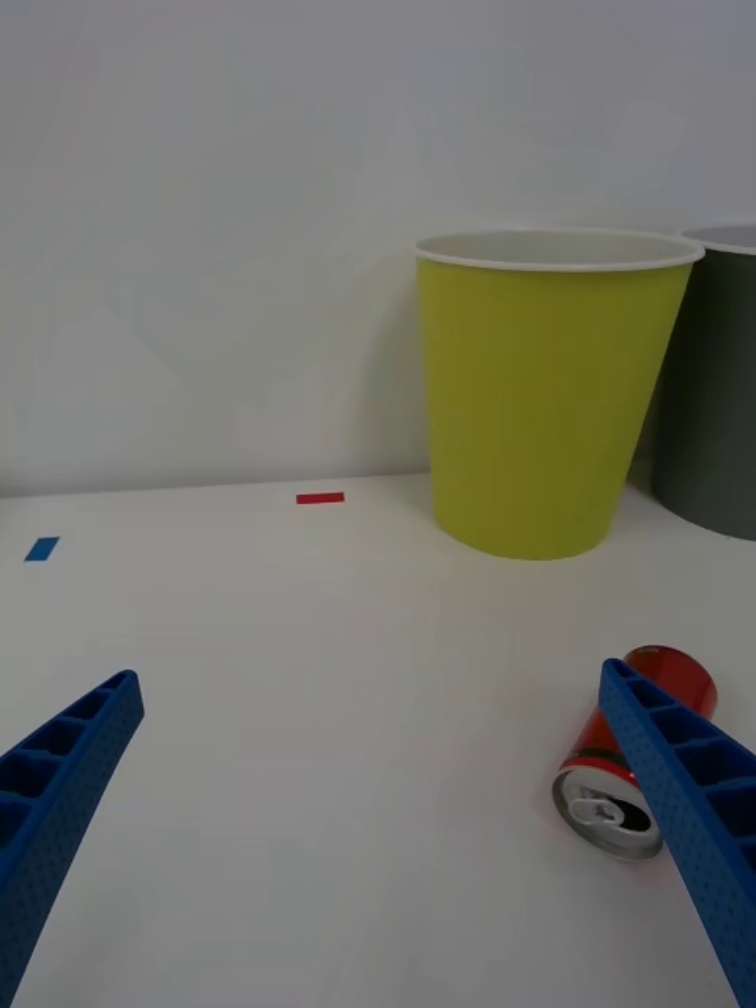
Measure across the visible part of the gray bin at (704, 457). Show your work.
Real size ≈ 26.0 cm
Edges: (704, 229), (704, 525)
Size in the image = 525 - 229 = 296 px
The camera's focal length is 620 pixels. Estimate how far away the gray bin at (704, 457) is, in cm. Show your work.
Depth = focal length × real size / size in the image = 620 × 26.0 / 296 = 54.5 cm
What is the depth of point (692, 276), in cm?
47.1
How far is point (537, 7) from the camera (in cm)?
46.3
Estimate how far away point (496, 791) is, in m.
0.318
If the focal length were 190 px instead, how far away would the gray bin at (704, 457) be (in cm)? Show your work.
Depth = focal length × real size / size in the image = 190 × 26.0 / 296 = 16.7 cm
